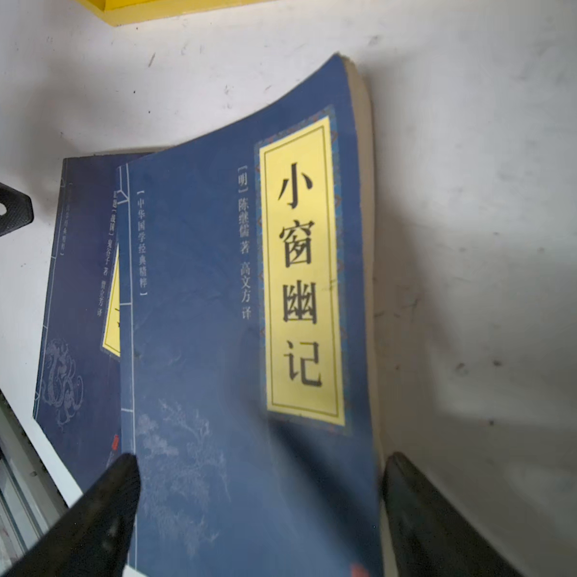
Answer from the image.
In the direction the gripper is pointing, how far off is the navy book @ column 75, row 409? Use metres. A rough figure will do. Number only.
0.09
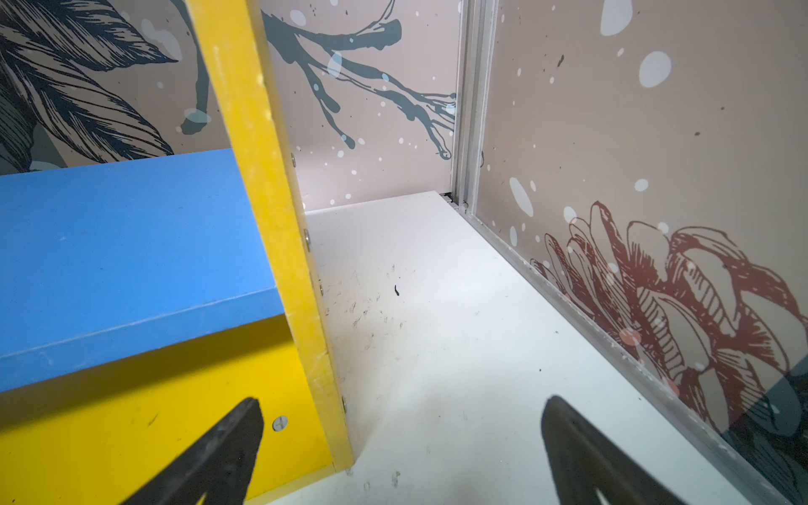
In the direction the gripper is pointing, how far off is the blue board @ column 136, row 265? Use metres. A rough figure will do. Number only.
0.04
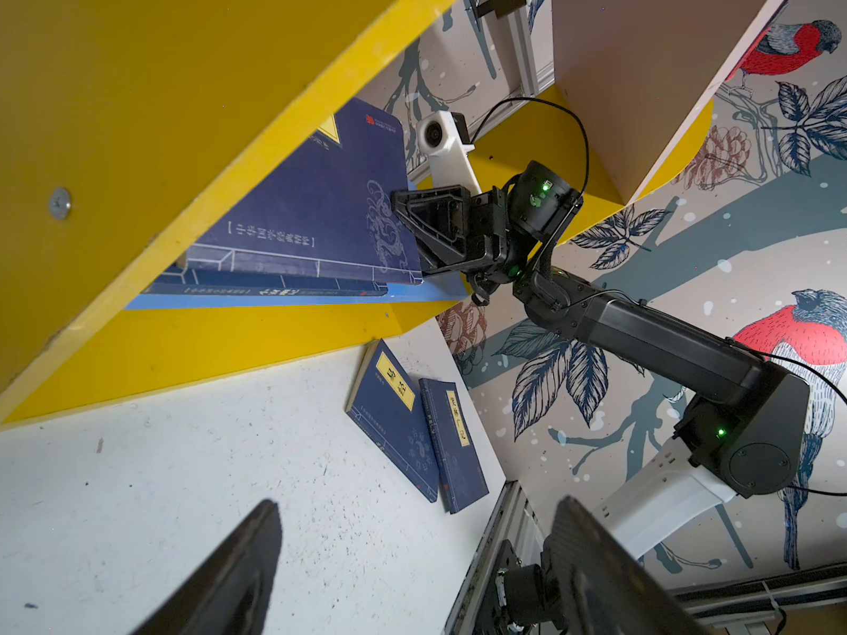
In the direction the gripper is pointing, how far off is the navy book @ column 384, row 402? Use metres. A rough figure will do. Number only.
0.32
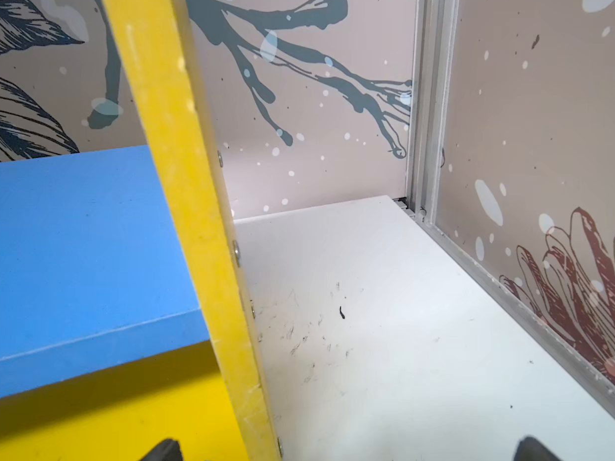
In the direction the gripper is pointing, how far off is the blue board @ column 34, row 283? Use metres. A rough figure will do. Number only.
0.04
